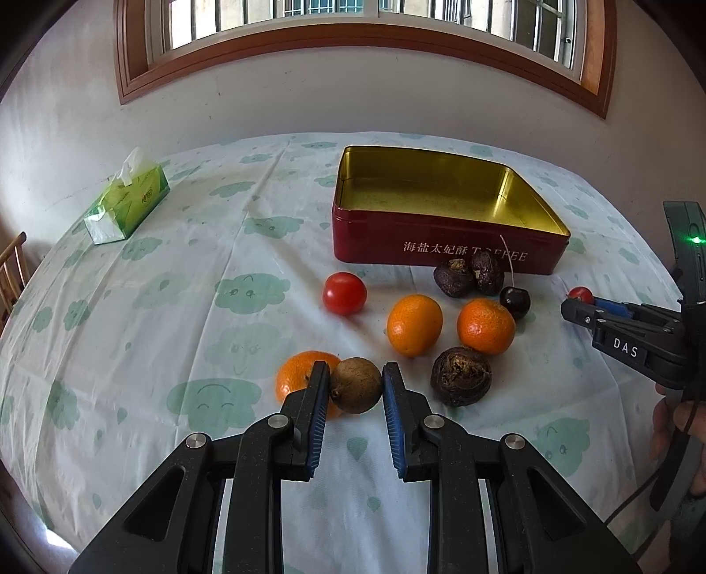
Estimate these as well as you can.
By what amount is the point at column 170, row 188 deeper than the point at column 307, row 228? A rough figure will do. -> 9 cm
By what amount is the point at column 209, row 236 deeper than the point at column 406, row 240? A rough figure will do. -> 5 cm
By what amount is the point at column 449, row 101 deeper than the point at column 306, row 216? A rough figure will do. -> 25 cm
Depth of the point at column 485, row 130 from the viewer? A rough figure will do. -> 58 cm
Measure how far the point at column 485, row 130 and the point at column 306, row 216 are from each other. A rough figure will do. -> 63 cm
